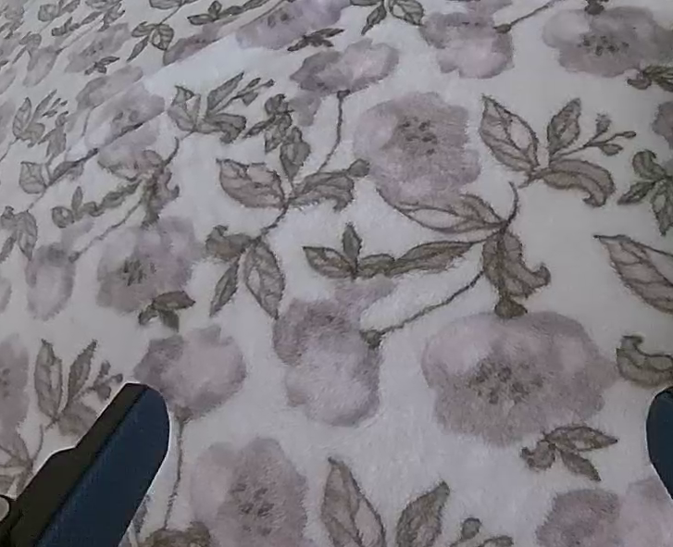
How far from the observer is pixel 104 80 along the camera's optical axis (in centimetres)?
42.1

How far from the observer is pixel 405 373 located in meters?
0.24

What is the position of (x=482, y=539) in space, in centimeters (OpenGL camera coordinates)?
(5.3, -10.4, -19.8)

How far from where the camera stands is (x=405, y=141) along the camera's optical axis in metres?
0.29

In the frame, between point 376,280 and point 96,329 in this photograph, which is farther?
point 96,329

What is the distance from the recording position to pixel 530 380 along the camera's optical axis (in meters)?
0.22

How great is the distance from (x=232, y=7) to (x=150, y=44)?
0.08 meters

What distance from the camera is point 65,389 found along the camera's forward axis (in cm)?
29.7

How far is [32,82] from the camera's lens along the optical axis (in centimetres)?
47.3

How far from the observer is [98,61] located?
1.448 feet

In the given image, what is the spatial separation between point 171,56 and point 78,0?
0.24 m

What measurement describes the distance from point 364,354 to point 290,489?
0.222 ft

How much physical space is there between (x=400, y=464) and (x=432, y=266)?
0.09 m

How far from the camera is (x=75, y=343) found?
0.31m

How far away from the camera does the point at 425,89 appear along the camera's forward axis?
30.1cm

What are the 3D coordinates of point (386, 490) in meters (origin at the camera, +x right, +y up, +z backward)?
(0.018, -0.088, -0.219)

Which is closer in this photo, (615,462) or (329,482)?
(615,462)

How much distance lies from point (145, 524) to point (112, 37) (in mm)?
402

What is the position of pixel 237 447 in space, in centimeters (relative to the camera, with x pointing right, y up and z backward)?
(-4.6, -7.9, -24.9)

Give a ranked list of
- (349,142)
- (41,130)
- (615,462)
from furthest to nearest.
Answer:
1. (41,130)
2. (349,142)
3. (615,462)

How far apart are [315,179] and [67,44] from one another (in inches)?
14.11

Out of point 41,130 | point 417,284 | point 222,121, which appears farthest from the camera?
point 41,130

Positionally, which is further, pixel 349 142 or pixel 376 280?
pixel 349 142
